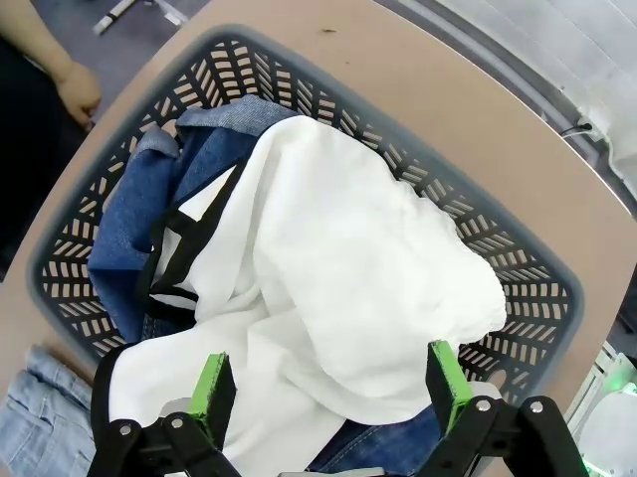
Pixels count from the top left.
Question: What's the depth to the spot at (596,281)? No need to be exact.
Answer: 31cm.

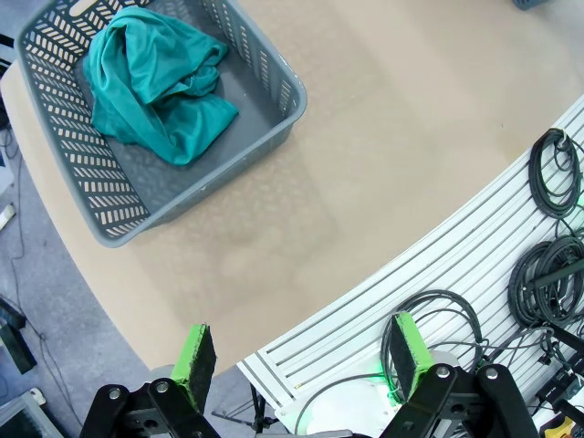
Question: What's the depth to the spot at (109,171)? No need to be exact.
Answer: 34cm.

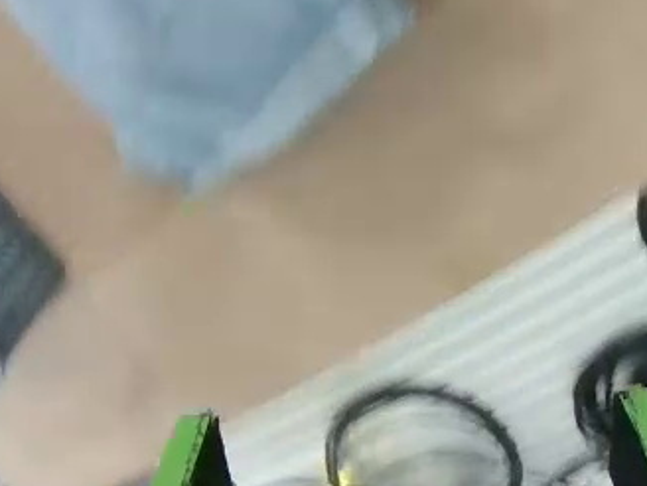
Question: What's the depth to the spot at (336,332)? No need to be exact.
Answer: 55cm.

